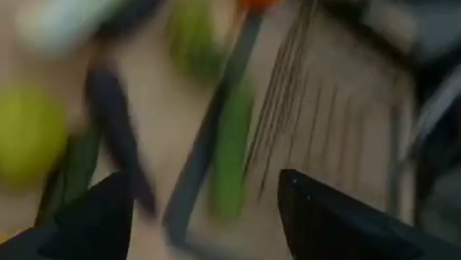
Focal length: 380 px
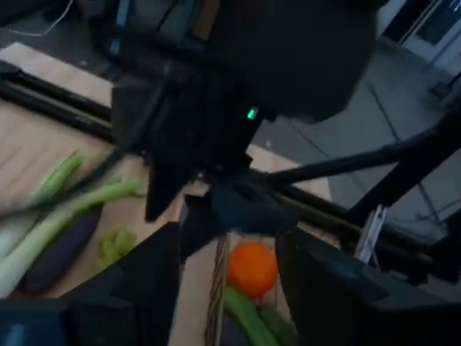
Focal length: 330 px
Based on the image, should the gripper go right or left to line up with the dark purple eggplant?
Left
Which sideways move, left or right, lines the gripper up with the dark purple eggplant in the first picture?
Left
